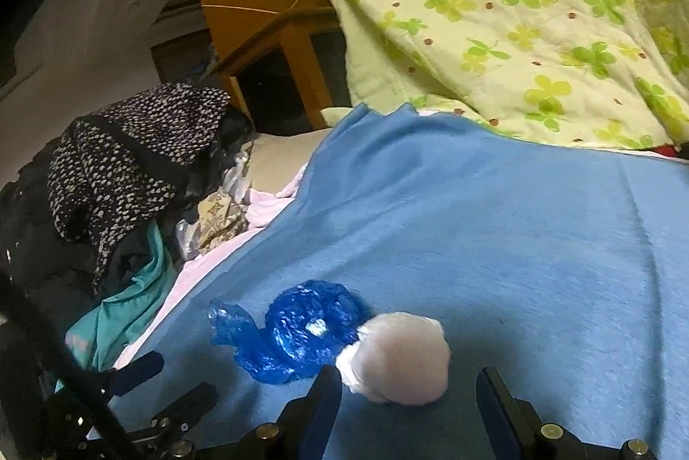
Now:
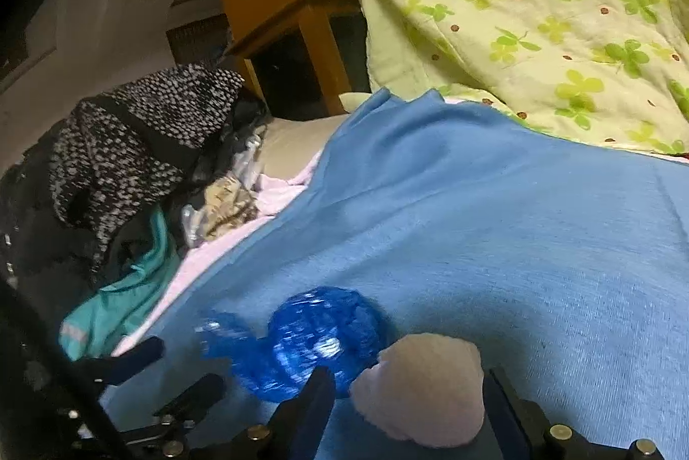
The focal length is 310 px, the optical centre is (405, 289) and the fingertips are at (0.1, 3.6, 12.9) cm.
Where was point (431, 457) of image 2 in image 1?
[407, 415]
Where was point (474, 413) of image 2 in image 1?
[440, 376]
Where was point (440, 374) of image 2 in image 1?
[410, 346]
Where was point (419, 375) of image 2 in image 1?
[392, 348]
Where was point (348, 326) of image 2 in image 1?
[333, 309]
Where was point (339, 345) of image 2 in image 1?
[325, 325]
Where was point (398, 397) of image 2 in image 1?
[376, 368]
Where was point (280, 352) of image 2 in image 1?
[277, 335]
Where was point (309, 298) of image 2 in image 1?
[300, 289]
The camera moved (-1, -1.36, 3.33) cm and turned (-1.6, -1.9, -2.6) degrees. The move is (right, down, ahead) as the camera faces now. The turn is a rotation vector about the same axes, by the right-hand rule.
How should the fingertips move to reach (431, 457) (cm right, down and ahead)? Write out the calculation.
Match in image 1: (407, 415)
Lens distortion: too large to triangulate
Depth ≈ 13.6 cm
Right of the camera ≈ 1.3 cm
Down from the camera ≈ 8.2 cm
Offset = (right, down, depth) - fingertips = (1.3, 8.2, 13.6) - (0.1, 3.6, 12.9) = (1.2, 4.6, 0.7) cm
Between the fingers? no
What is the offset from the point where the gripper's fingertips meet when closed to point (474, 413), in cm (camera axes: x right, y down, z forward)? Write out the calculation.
Match in image 1: (440, 376)
Lens distortion: too large to triangulate
Depth ≈ 12.7 cm
Right of the camera ≈ 3.0 cm
Down from the camera ≈ 5.5 cm
Offset = (right, down, depth) - fingertips = (3.0, 5.5, 12.7) - (0.1, 3.6, 12.9) = (2.9, 1.9, -0.2) cm
Between the fingers? maybe
